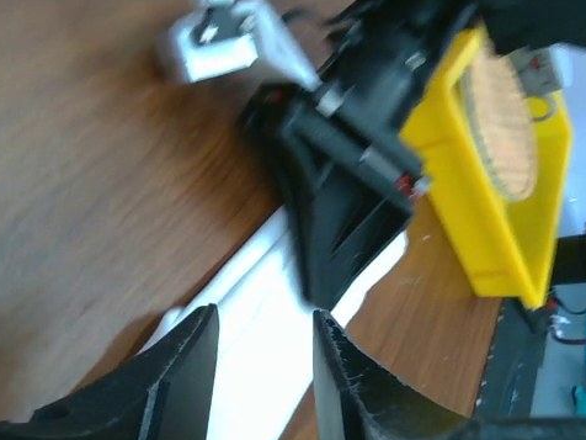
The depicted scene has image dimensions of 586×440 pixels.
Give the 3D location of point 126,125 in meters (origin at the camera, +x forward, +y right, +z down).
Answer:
(0.236, -0.082, -0.046)

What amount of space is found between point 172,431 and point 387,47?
0.223 m

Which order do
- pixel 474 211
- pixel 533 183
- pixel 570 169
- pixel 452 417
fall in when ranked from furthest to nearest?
1. pixel 570 169
2. pixel 533 183
3. pixel 474 211
4. pixel 452 417

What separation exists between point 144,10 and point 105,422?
0.243 meters

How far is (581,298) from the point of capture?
2.628 feet

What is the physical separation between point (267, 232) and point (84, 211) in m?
0.107

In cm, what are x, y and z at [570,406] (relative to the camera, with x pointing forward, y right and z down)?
(66.4, 39.2, 26.3)

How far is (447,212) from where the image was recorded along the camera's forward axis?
0.459 metres

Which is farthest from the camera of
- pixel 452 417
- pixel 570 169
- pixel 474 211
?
pixel 570 169

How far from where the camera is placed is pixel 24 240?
0.629 feet

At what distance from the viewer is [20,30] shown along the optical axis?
207 millimetres

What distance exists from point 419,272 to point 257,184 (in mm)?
199

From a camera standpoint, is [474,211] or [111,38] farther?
[474,211]

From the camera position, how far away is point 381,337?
36.4cm

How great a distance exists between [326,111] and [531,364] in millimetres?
502

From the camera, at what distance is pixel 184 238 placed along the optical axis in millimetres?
249

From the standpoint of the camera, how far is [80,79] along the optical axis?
0.223 m

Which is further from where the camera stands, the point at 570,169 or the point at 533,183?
the point at 570,169

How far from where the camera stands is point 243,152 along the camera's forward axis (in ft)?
0.955

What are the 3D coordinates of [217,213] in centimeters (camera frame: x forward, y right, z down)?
(26.8, -4.2, -0.3)

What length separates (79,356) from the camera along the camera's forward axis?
19.9cm

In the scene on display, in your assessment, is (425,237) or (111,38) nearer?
(111,38)

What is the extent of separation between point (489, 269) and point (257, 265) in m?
0.293
